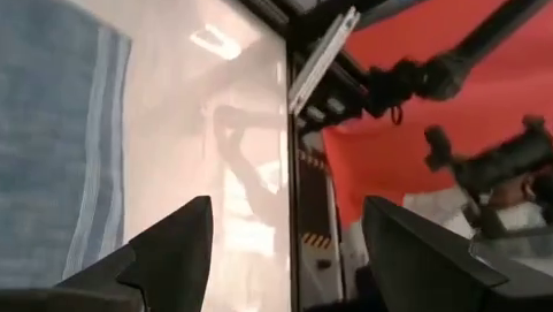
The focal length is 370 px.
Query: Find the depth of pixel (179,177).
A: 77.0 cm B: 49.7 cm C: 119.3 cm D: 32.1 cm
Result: D
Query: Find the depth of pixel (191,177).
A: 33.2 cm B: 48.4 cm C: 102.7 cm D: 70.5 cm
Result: A
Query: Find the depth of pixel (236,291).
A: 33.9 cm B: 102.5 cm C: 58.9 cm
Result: A
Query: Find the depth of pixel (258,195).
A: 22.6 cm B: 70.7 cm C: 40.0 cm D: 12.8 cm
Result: C
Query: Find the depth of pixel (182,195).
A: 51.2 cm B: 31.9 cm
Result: B
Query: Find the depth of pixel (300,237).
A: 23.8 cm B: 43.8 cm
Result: B
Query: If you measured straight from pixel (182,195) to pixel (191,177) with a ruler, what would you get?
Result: 2.0 cm
